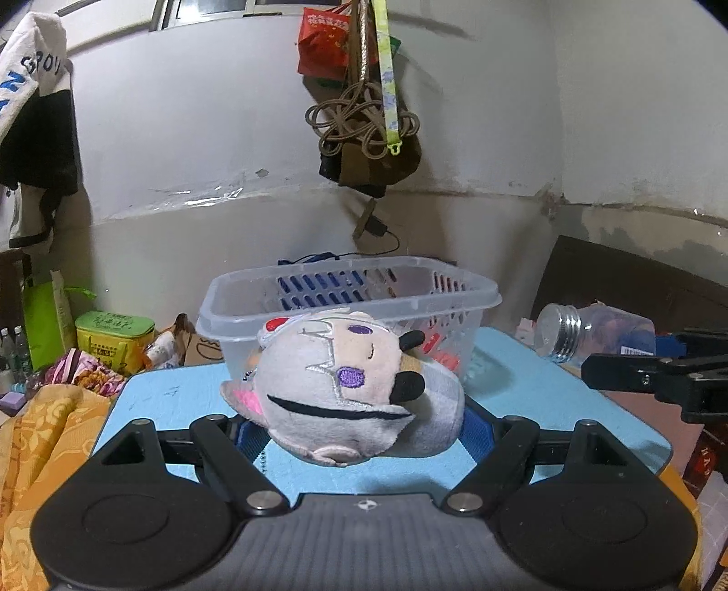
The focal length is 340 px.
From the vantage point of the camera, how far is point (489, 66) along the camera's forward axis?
963 mm

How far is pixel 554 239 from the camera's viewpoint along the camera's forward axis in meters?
1.28

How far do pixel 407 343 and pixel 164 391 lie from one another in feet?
1.19

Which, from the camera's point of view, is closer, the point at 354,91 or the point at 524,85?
the point at 354,91

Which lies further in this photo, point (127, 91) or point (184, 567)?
point (127, 91)

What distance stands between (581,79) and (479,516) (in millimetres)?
1608

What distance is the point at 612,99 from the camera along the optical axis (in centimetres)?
80.3

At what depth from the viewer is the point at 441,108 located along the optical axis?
0.99 meters

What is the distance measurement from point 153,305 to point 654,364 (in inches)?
47.25

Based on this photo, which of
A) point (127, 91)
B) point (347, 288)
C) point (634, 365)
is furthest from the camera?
point (127, 91)

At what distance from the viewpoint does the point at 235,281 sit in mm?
379

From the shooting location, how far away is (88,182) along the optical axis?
2.530ft

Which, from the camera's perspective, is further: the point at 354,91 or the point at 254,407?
the point at 354,91

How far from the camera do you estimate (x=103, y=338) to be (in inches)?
31.73

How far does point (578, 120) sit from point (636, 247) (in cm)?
58.9

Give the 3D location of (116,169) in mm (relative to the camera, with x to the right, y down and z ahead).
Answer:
(-798, -496, 793)

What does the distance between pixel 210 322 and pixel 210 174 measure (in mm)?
879

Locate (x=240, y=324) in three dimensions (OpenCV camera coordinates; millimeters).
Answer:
(-89, 1, 234)

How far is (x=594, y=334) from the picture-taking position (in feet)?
0.49

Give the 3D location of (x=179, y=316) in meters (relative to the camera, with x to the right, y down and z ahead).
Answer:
(-0.607, -0.024, 1.000)

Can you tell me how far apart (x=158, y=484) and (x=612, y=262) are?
1321 millimetres

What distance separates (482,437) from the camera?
0.363 feet

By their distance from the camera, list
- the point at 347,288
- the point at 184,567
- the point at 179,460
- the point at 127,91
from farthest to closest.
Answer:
the point at 127,91 > the point at 347,288 > the point at 179,460 > the point at 184,567
